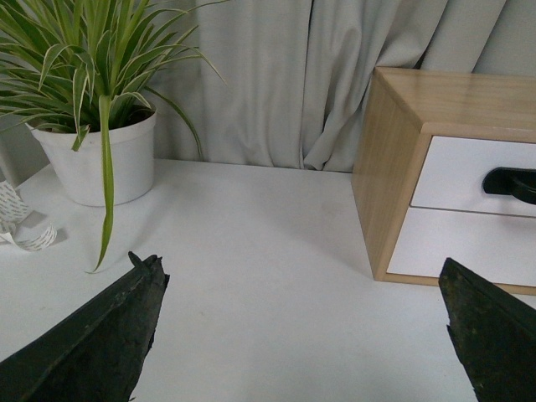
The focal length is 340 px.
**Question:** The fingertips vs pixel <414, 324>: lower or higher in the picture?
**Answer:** higher

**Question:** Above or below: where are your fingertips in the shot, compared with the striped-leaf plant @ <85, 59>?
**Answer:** below

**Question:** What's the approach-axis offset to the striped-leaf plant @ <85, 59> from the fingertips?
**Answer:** 283 mm

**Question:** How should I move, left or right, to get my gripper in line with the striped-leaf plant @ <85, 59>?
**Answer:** left

